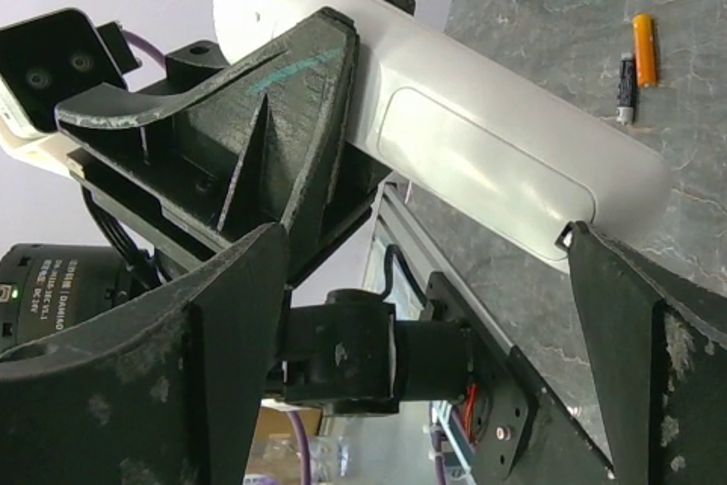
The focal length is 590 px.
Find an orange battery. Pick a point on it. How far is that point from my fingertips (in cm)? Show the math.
Where the fingertips would meet: at (425, 238), depth ≈ 14.9 cm
Orange battery: at (646, 74), depth ≈ 33.5 cm
Ahead = object depth − fingertip depth = 33.5 − 14.9 = 18.6 cm
Right of the fingertips ≈ 12.3 cm
Down from the fingertips ≈ -7.0 cm
Straight-line distance = √(ahead² + right² + down²) = √(18.6² + 12.3² + (-7.0)²) = 23.4 cm
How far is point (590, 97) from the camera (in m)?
0.39
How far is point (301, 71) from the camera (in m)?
0.16
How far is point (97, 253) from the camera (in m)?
0.26
